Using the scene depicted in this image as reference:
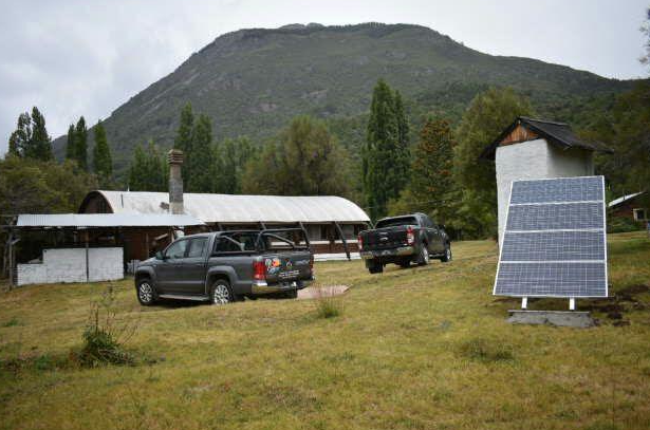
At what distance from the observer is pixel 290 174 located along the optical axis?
160 ft

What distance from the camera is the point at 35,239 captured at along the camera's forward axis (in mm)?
26420

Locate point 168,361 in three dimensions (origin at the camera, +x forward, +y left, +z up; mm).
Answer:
(7277, 2052, -1927)

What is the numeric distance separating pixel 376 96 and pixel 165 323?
46.2 meters

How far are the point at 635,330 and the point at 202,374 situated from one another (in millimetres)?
5579

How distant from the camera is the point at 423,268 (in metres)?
16.1

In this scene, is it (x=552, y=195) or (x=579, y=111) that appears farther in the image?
(x=579, y=111)

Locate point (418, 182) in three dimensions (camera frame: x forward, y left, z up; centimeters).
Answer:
(5099, -857, 302)

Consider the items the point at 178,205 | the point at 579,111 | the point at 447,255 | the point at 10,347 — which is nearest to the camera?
the point at 10,347

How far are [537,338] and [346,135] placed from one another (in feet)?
216

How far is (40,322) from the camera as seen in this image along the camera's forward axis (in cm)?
1204

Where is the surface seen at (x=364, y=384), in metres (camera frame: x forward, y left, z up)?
(5.83, -0.41, -1.78)

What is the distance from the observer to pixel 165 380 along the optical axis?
6347 mm

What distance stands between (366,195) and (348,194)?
534cm

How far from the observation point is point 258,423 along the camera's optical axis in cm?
498

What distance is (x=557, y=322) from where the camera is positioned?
310 inches

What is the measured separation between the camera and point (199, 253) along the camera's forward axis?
13.2 m

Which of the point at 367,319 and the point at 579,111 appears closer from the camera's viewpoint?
the point at 367,319

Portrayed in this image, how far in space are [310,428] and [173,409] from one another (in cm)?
147

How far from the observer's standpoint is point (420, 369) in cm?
623

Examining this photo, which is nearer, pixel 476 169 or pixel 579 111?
pixel 476 169

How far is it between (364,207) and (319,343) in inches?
1830

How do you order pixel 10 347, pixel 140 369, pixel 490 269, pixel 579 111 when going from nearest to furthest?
pixel 140 369, pixel 10 347, pixel 490 269, pixel 579 111
